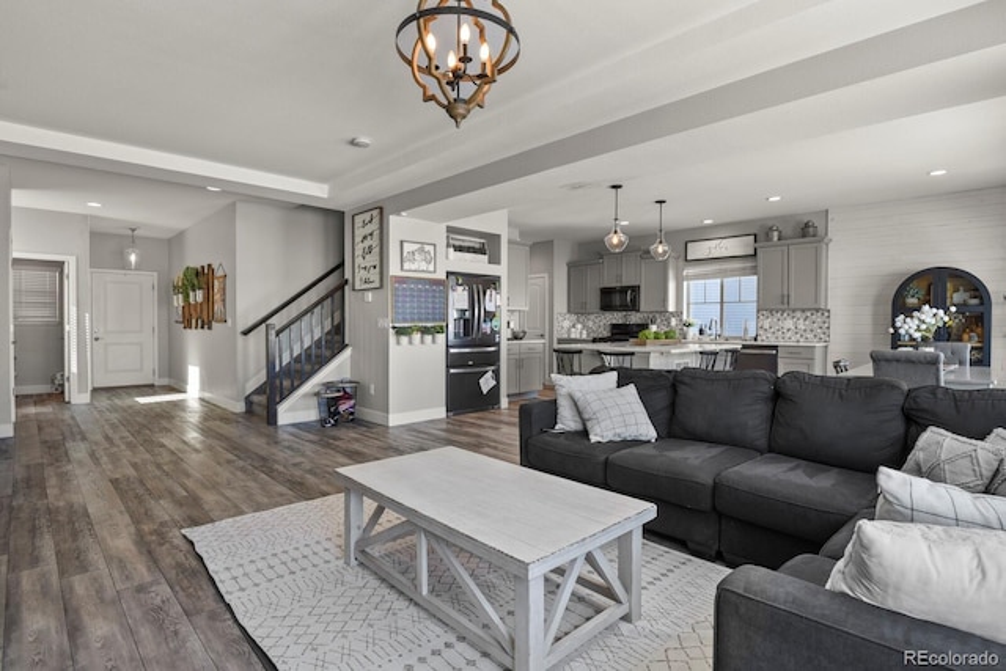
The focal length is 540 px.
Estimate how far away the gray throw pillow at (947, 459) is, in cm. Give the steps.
Endpoints: (901, 469), (1005, 472)
Actual span ≈ 38.0 cm
Span in the image = √((1005 - 901)² + (472 - 469)²) = 104 px
Distance from the camera = focal length · actual span / span in the image = 540 · 38.0 / 104 = 197.3 cm
